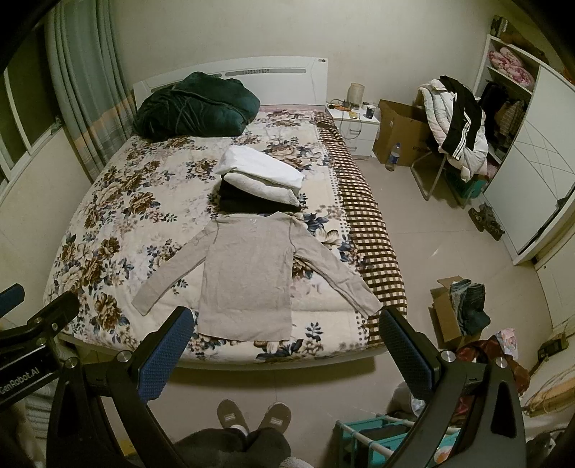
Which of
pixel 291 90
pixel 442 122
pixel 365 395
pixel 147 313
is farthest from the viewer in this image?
pixel 291 90

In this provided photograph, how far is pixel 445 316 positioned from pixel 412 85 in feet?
7.255

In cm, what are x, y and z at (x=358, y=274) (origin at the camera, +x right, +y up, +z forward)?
(26.6, -11.2, 77.7)

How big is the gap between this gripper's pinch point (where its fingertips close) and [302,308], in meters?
0.622

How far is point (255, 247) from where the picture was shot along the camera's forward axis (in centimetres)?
83.0

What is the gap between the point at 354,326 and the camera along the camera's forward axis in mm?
698

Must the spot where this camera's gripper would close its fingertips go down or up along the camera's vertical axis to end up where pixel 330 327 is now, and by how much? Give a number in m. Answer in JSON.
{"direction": "down", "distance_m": 0.242}

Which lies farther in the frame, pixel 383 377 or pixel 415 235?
pixel 415 235

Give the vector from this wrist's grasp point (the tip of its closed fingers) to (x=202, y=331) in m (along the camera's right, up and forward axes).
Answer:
(-0.279, -0.258, 0.541)

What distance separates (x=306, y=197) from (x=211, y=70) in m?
1.577

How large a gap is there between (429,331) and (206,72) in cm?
263.6

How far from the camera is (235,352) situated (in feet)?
2.141

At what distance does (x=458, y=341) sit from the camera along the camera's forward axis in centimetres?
91.0

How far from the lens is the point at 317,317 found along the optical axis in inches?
28.05

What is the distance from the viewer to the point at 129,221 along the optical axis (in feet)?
2.944

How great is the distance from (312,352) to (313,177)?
802mm

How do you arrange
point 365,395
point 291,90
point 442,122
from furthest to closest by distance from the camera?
point 291,90 → point 442,122 → point 365,395

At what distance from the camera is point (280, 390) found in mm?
934

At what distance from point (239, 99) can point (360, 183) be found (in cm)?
109.0

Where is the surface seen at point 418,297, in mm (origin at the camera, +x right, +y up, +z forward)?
(869, -349, 1236)

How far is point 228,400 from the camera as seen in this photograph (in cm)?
88.5

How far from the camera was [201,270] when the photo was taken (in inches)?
30.50

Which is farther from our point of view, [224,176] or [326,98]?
[326,98]

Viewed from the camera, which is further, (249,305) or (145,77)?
(145,77)

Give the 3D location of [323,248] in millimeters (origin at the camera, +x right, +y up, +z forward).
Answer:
(143, -18, 830)

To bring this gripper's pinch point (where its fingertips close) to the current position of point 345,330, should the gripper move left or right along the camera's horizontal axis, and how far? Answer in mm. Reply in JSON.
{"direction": "right", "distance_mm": 204}

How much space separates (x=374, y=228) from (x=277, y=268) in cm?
45.2
